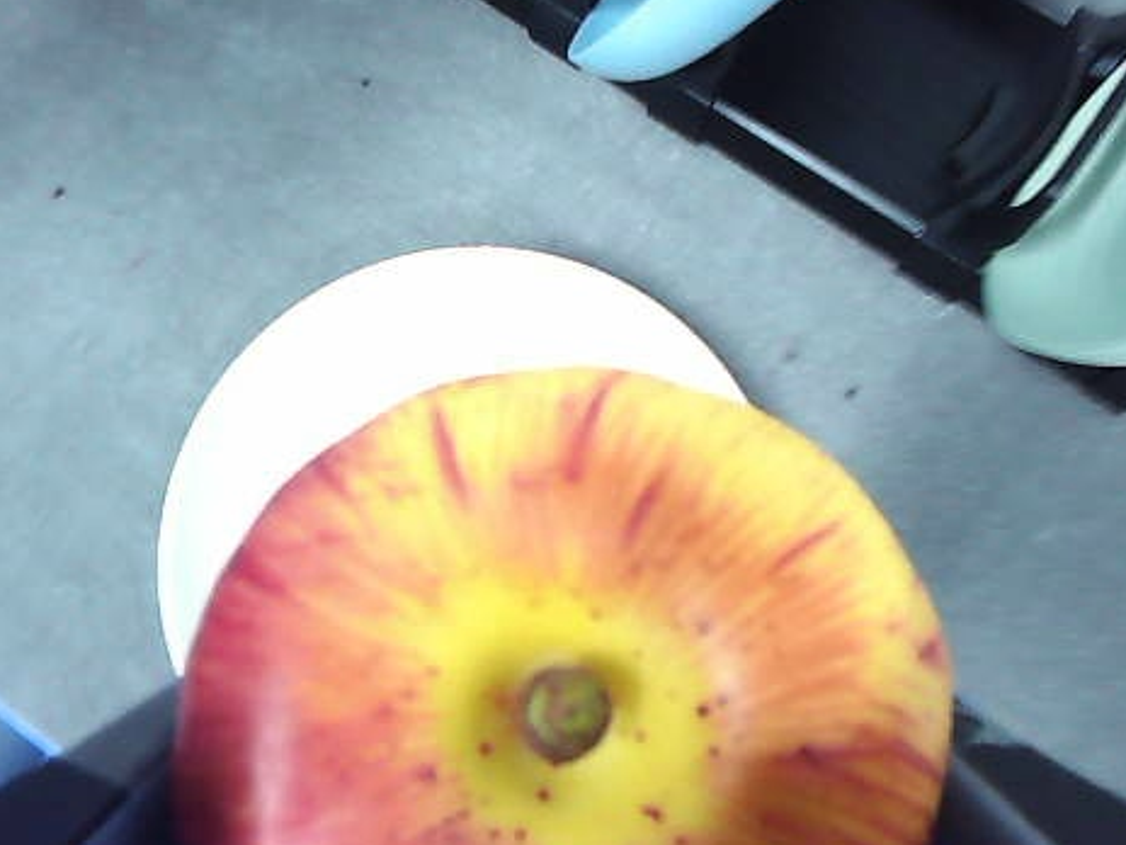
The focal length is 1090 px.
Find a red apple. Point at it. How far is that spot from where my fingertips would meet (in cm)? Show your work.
Where the fingertips would meet: at (552, 659), depth ≈ 13.4 cm
Red apple: at (564, 707), depth ≈ 8.7 cm
Forward = object depth - fingertip depth = 8.7 - 13.4 = -4.7 cm
Right of the fingertips ≈ 0.1 cm
Down from the fingertips ≈ -0.5 cm
Straight-line distance = √(forward² + right² + down²) = √((-4.7)² + 0.1² + (-0.5)²) = 4.7 cm
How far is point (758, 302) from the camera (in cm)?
39.6
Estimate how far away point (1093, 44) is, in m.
0.385
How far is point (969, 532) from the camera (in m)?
0.375
